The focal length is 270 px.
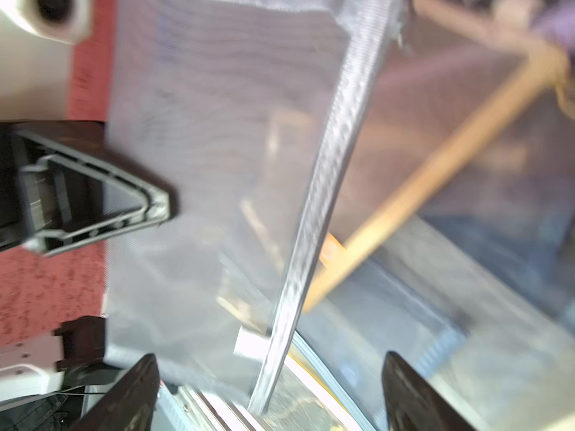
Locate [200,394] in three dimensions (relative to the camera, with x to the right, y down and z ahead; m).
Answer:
(-0.129, 0.245, 0.384)

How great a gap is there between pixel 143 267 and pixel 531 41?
280 millimetres

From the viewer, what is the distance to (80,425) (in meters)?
0.060

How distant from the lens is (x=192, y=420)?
0.384 m

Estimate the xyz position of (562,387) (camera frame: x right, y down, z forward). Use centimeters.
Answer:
(16.2, 9.6, 17.4)

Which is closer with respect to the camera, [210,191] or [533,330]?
[210,191]

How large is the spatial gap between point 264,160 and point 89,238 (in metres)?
0.105

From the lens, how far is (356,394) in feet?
0.811

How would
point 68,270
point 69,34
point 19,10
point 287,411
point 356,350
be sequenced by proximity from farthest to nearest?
1. point 68,270
2. point 287,411
3. point 356,350
4. point 69,34
5. point 19,10

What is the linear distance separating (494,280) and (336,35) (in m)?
0.190

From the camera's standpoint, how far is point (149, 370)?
3.31 inches

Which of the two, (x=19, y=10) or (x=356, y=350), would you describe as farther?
(x=356, y=350)

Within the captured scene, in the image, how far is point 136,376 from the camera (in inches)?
3.04

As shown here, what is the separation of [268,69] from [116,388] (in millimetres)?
107

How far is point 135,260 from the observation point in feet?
0.506

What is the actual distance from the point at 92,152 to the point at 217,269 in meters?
0.081

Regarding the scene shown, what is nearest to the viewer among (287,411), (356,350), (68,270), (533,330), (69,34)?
(69,34)

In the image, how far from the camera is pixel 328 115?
0.096 m

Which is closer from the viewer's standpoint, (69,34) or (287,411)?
(69,34)

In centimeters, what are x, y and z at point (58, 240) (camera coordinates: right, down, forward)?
(-12.2, 1.2, 13.3)

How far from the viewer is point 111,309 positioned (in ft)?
0.559

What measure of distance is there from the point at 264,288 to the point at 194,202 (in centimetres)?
5.1

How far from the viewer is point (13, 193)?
0.131m
